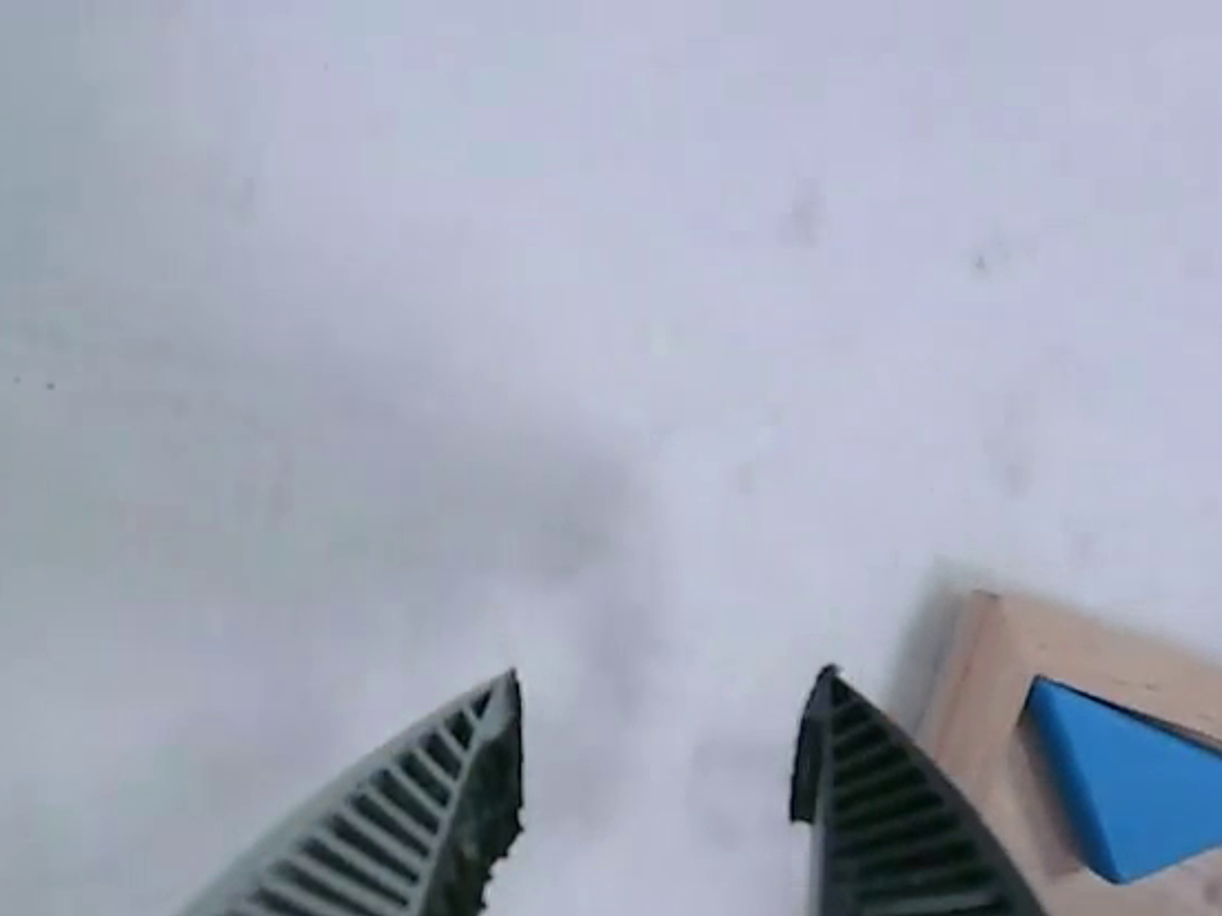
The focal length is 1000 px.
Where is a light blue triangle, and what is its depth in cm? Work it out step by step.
Position in the image: (1152, 799)
Opposite edges: (1103, 877), (1168, 733)
Apparent size = √((1168 - 1103)² + (877 - 733)²) = 158 px
True size ≈ 2.3 cm
Depth = focal length · true size / apparent size = 1000 · 2.3 / 158 = 14.6 cm
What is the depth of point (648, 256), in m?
0.153
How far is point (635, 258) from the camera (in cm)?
15.3
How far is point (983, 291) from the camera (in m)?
0.155
